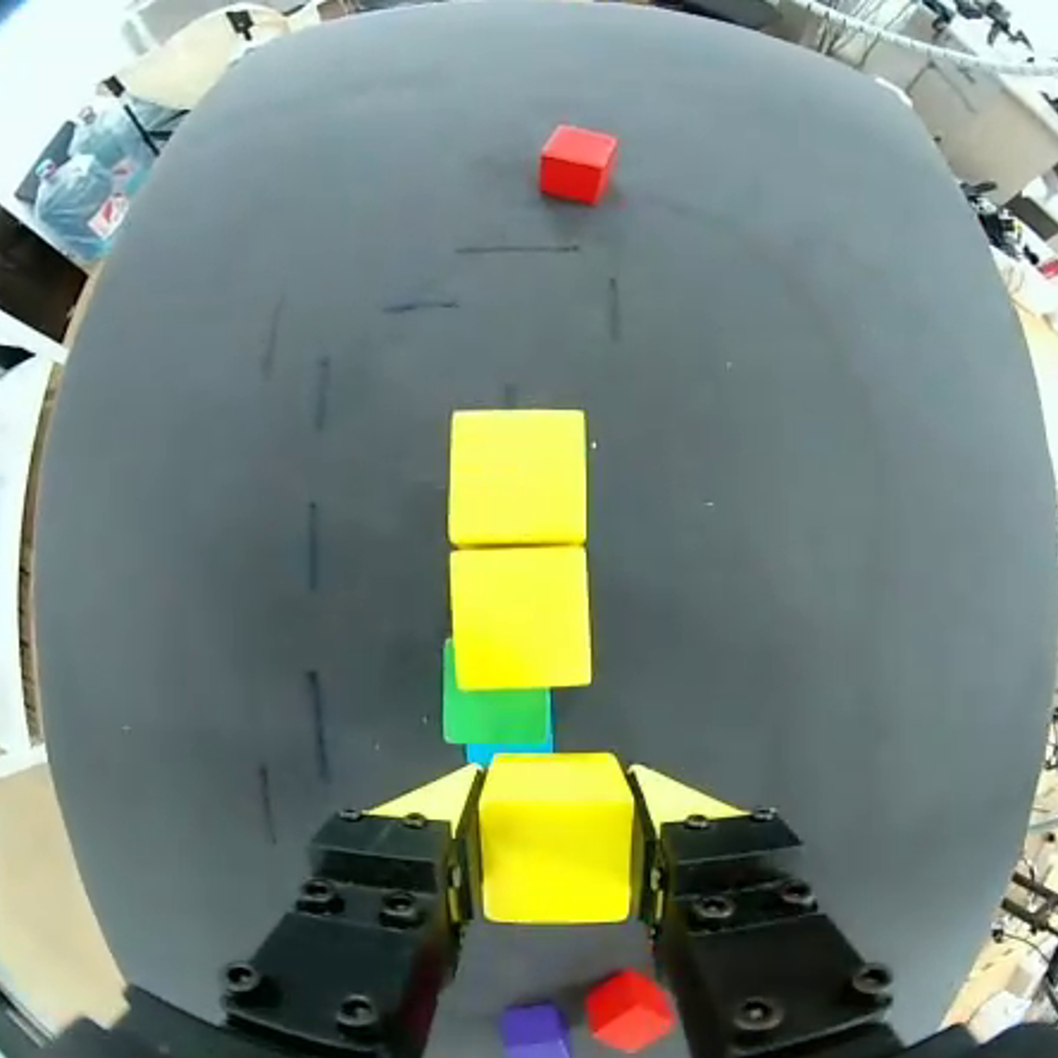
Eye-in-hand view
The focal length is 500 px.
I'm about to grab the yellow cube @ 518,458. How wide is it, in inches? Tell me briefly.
1in

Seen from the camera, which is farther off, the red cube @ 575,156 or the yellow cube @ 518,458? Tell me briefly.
That would be the red cube.

